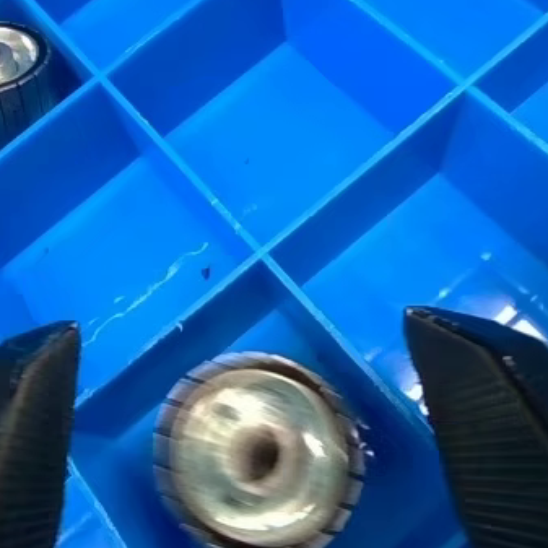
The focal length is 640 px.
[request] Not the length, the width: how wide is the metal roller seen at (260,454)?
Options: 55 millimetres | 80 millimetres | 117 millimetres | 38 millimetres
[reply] 38 millimetres
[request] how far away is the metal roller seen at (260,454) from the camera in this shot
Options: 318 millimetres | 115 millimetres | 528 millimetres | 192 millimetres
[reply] 115 millimetres
